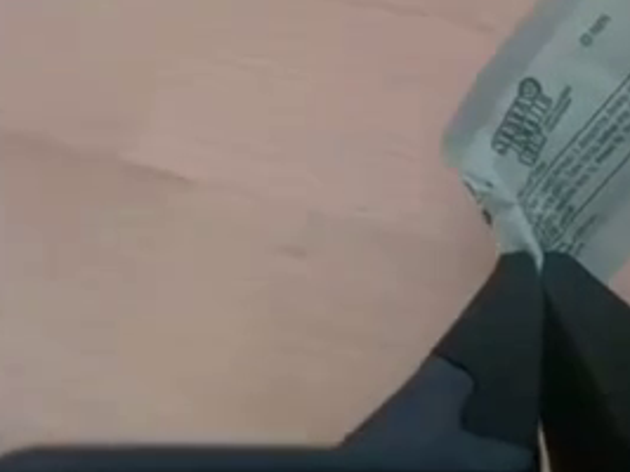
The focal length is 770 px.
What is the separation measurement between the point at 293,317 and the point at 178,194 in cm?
3.6

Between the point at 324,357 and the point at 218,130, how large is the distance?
0.054 metres

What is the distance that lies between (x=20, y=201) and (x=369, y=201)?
0.243ft

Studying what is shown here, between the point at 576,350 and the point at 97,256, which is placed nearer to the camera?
the point at 576,350

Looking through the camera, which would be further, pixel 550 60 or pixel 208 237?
pixel 208 237

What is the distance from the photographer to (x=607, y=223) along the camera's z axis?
0.105 metres

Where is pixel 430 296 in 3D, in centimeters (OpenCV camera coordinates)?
(2.3, 1.2, 15.0)

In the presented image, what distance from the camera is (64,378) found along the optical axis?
162 mm

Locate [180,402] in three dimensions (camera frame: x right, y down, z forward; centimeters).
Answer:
(-2.5, 3.2, 15.6)

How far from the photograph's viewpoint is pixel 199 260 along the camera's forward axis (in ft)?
0.532

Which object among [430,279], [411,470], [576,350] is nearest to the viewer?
[411,470]

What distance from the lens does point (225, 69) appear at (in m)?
0.171

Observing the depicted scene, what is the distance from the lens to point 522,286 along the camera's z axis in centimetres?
9.1

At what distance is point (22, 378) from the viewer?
0.539ft

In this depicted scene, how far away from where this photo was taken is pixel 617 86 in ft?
0.331

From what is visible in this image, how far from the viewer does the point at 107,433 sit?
15.8 centimetres

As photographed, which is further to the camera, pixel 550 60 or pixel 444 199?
pixel 444 199

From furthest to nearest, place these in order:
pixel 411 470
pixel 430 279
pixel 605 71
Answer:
pixel 430 279 > pixel 605 71 > pixel 411 470

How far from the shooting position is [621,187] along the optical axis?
103 millimetres

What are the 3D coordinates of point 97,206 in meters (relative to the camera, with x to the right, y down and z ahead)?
(-0.044, -0.007, 0.170)
